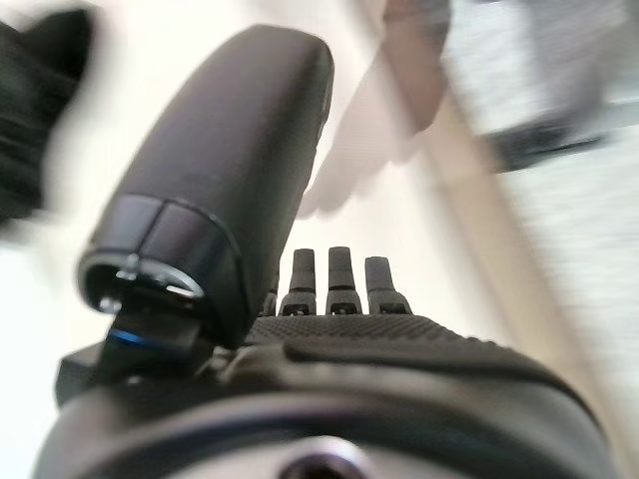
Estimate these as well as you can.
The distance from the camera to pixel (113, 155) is 32 centimeters.
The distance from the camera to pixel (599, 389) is 30 centimeters.
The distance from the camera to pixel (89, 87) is 33 centimeters.
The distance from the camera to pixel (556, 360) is 31 centimeters.
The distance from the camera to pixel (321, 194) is 24 centimeters.
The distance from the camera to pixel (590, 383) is 30 centimeters.
